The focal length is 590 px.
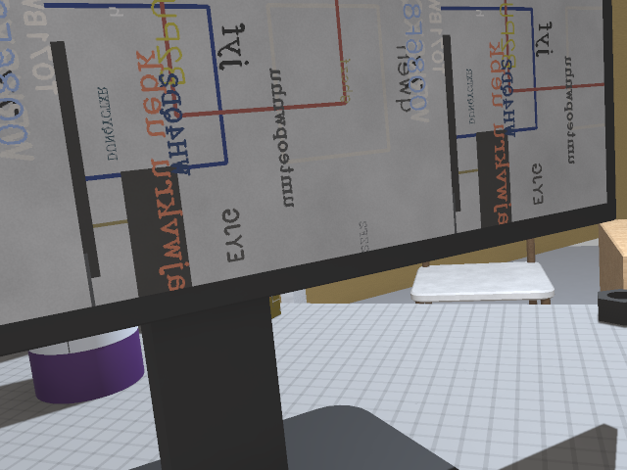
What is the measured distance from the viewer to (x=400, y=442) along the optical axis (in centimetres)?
33.1

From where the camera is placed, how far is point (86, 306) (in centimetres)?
22.4

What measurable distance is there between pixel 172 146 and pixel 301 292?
1.761 meters

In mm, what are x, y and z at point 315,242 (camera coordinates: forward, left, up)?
(269, -1, -3)

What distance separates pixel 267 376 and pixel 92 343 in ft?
0.751

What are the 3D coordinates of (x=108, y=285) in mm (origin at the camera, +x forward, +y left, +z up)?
(227, 80, -20)

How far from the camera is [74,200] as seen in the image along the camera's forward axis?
0.718 feet

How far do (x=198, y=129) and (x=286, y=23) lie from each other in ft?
0.201

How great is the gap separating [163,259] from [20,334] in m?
0.059

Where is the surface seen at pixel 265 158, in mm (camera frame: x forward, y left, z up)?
(254, 21, 33)

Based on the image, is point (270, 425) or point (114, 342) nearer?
point (270, 425)

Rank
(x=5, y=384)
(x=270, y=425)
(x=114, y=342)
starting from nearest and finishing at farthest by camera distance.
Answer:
(x=270, y=425)
(x=114, y=342)
(x=5, y=384)

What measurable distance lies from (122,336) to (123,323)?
251 mm

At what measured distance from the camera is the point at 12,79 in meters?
0.205

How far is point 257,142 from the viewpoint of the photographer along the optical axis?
25.1cm

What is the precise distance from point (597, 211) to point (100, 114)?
0.942ft

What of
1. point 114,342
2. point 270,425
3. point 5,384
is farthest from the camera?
point 5,384

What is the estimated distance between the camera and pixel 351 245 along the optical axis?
0.914ft

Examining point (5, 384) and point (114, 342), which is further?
point (5, 384)

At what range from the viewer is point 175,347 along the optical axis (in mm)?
253

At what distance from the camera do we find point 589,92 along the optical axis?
1.133 feet

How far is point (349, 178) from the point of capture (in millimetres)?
275
